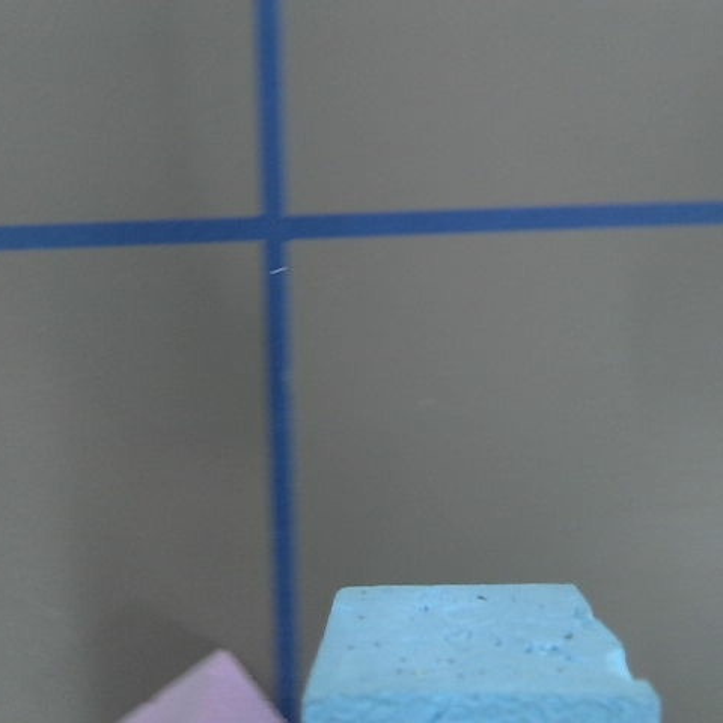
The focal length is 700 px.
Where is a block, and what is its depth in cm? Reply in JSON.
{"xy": [436, 654], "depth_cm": 12.1}
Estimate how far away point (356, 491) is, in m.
0.32
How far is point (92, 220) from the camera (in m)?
0.30
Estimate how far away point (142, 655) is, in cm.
32.1
